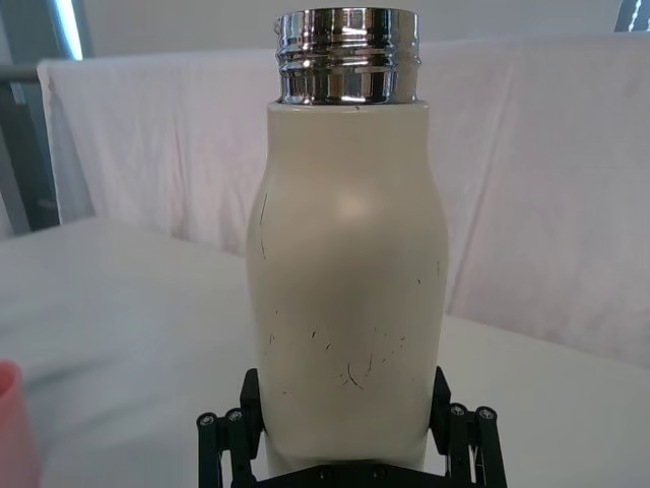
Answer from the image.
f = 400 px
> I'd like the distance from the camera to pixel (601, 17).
about 53.1 cm
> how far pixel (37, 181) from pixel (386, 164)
about 133.5 cm
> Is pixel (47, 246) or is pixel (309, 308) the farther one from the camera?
pixel (47, 246)
